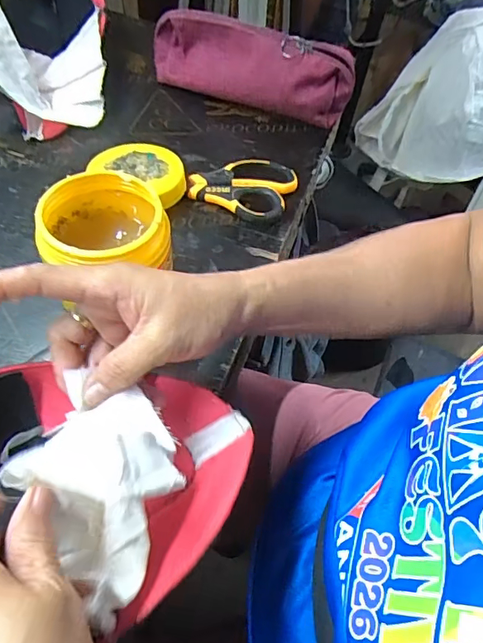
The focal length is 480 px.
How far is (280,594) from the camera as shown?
30.1 cm

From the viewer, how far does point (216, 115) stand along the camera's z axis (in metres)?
0.582

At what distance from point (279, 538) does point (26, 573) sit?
0.195 m

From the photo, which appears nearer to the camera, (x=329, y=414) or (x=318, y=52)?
(x=329, y=414)

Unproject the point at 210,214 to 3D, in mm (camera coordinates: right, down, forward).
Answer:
(-30, -102, 482)

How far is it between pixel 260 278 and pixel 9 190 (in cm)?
30.8

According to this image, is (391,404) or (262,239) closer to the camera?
(391,404)

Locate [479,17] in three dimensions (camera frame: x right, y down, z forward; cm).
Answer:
(46.9, -59.0, 101.1)

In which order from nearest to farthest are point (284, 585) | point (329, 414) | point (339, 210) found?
point (284, 585)
point (329, 414)
point (339, 210)

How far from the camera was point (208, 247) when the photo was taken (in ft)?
1.501

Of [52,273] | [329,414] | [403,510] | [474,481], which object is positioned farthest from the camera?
[329,414]

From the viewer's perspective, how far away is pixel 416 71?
103.1cm

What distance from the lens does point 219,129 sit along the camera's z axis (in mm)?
561

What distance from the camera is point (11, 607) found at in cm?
16.1

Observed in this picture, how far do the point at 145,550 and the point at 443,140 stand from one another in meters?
1.026

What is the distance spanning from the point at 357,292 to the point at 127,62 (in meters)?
0.468

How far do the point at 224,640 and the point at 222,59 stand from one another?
0.620 metres

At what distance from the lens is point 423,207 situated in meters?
1.608

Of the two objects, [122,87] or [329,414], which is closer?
[329,414]

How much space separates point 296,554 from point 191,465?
0.098 m

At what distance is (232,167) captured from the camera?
509 millimetres

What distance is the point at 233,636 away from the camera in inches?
18.02

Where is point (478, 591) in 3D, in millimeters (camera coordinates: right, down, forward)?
(90, 103, 169)
